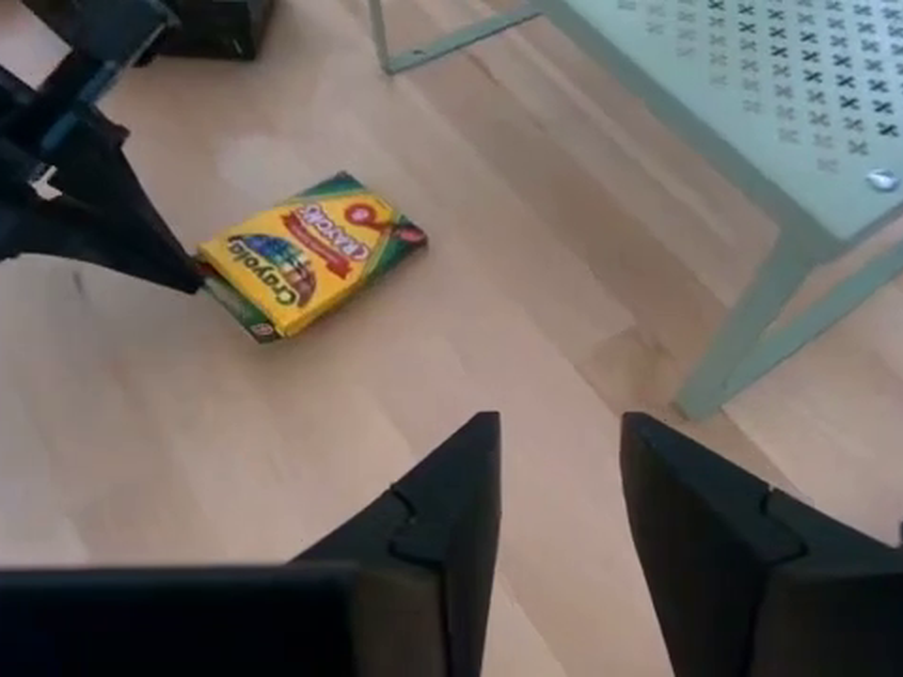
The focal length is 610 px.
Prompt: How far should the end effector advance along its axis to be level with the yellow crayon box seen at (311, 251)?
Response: 22.5 centimetres.

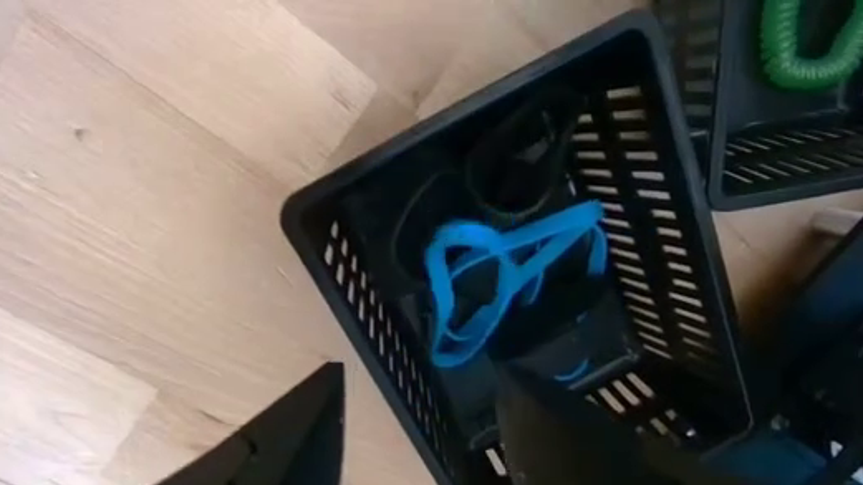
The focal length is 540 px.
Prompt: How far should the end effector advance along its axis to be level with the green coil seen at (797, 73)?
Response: 11.6 centimetres.

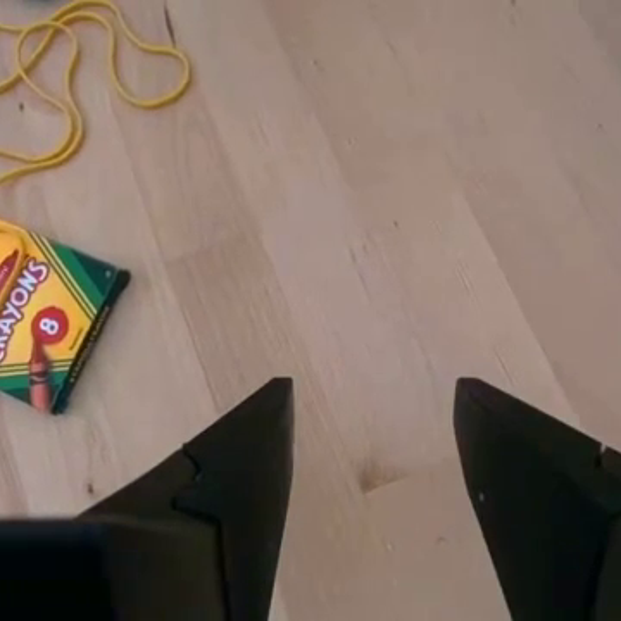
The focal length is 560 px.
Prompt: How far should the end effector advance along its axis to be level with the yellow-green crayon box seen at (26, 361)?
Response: 13.0 centimetres.

